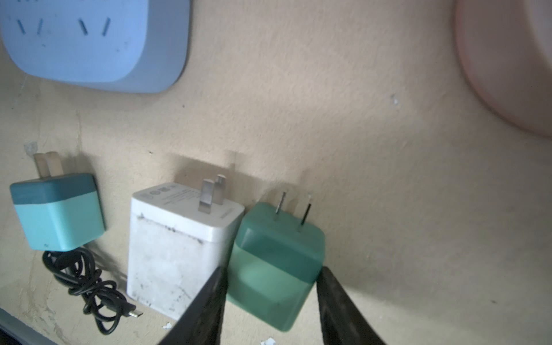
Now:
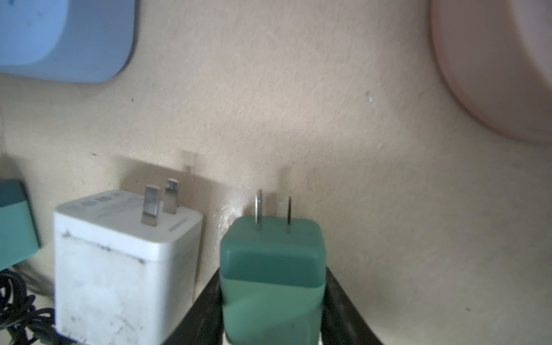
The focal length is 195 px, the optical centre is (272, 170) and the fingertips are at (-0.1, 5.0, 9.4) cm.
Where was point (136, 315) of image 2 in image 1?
[193, 286]
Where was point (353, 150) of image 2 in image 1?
[378, 148]
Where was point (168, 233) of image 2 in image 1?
[220, 220]
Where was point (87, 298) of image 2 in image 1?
[154, 270]
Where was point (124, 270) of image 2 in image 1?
[186, 248]
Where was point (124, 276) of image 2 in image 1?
[185, 253]
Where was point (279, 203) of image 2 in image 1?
[308, 196]
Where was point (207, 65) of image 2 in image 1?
[247, 75]
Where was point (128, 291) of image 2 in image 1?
[188, 265]
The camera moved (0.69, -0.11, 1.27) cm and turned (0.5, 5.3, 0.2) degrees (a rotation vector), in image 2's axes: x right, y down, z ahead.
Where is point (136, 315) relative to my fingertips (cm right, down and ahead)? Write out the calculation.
Same point in image 1: (193, 286)
Lens distortion: small
Without the rotation = (193, 286) rotated by (-0.5, -5.3, -0.2) degrees = (171, 294)
Shift in x = 171 - 136 = 35 px
Pixels from centre = 171 - 272 = -101 px
Depth = (focal length · move right - pixels from centre · move ahead) / shift = (195 · 0.69 - (-101) · 1.27) / 35 = (134.55 - (-128.27)) / 35 = 262.82 / 35 = 7.5 cm
Right of the camera ≈ -5.3 cm
Down from the camera ≈ 5.3 cm
From the fingertips = (right, down, depth) - fingertips = (-5.3, 5.3, 7.5) - (-0.1, 5.0, 9.4) = (-5.2, 0.3, -1.9) cm
Would the fingertips close on that exact spot? no
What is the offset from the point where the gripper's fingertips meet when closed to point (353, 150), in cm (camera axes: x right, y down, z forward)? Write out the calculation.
Same point in image 1: (378, 148)
Lens distortion: small
Without the rotation = (378, 148) rotated by (-0.5, -5.3, -0.2) degrees = (356, 150)
Shift in x = 356 - 353 = 3 px, too small to triangulate
Estimated depth ≈ 8.6 cm
Right of the camera = (x - centre x) · depth / focal length = (353 - 272) · 8.6 / 195 = 3.6 cm
Down from the camera = (y - centre y) · depth / focal length = (150 - 170) · 8.6 / 195 = -0.9 cm
From the fingertips = (right, down, depth) - fingertips = (3.6, -0.9, 8.6) - (-0.1, 5.0, 9.4) = (3.7, -5.9, -0.8) cm
Would the fingertips close on that exact spot? no
